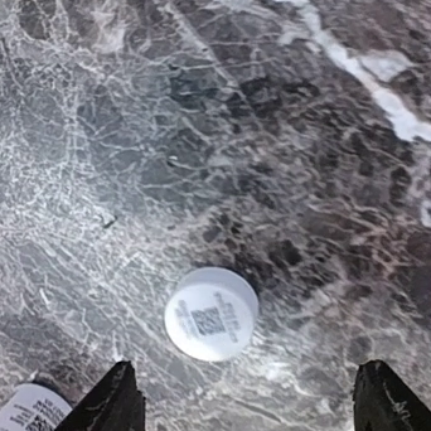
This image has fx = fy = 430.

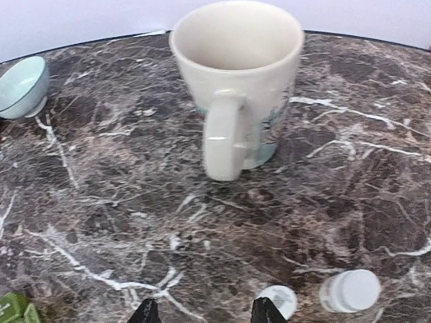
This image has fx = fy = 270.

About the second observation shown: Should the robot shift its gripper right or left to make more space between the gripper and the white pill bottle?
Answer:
Left
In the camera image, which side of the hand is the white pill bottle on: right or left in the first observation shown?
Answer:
Left
